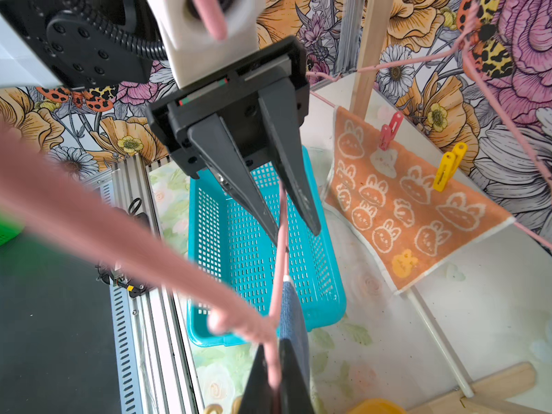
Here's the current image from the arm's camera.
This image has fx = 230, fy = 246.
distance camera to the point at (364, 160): 38.4 cm
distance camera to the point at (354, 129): 35.8 cm
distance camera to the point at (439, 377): 38.2 cm
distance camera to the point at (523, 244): 46.3 cm
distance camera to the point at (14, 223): 61.6 cm
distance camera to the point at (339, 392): 39.0 cm
